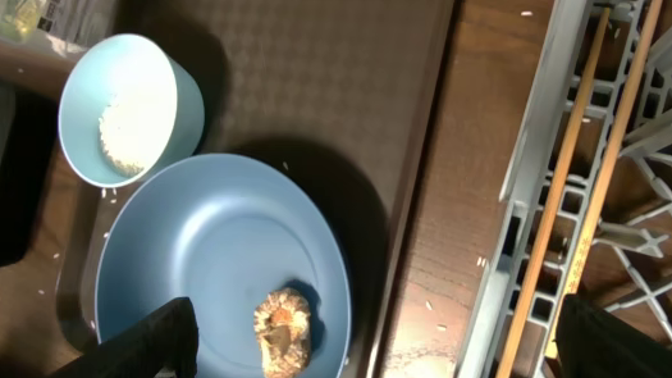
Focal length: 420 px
Weighing the light-blue cup seen at (123, 65) against the blue plate seen at (220, 238), the one closer to the hand is the blue plate.
